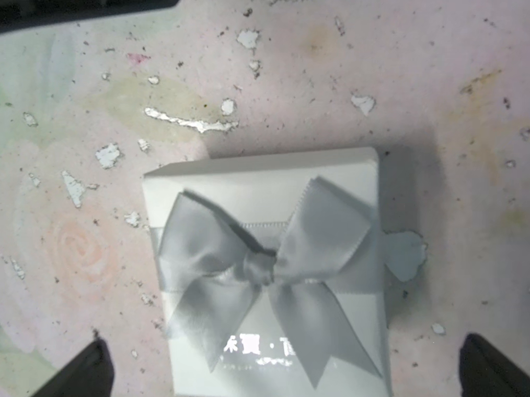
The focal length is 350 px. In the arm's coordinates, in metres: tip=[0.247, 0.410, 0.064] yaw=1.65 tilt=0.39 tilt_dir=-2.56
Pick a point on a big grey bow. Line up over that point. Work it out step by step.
Big grey bow: at (210, 265)
Going straight down, the gripper lands at: (285, 327)
Error right in the picture: about -0.024 m
Error up in the picture: about 0.016 m
Picture right, in the arm's axes = (cos(yaw), sin(yaw)) = (cos(1.65), sin(1.65)) = (-0.079, 0.997)
Picture up, in the arm's axes = (-sin(yaw), cos(yaw)) = (-0.997, -0.079)
Move = error right * picture right + error up * picture up = -0.024 * (-0.079, 0.997) + 0.016 * (-0.997, -0.079) = (-0.014, -0.025) m
New position = tip + move = (0.247, 0.410) + (-0.014, -0.025) = (0.233, 0.385) m
Distance to move = sqrt((-0.014)^2 + (-0.025)^2) = 0.029 m
Lined up before moving (within 0.02 m)? 0.029 >= 0.02, so no
